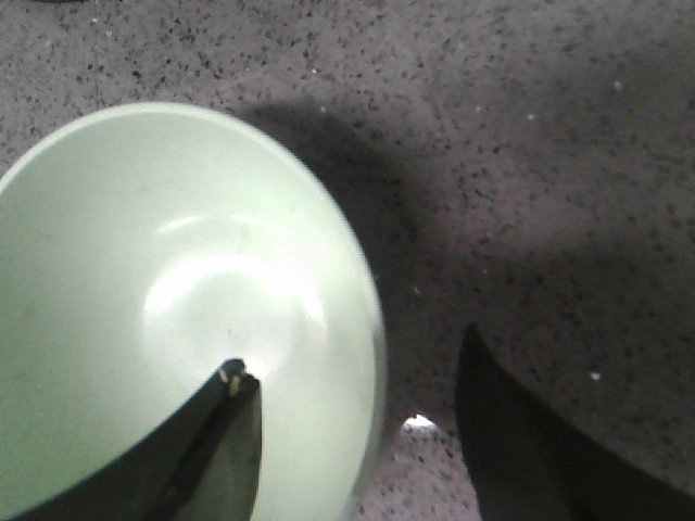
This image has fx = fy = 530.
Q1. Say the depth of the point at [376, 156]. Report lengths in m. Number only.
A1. 0.179

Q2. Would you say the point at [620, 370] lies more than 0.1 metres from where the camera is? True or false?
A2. True

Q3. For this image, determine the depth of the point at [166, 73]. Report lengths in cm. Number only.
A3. 20.4

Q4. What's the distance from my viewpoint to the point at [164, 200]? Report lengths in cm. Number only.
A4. 17.8

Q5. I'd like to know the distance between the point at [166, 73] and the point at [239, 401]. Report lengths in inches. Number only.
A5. 5.9

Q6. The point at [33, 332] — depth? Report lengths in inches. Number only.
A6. 7.1

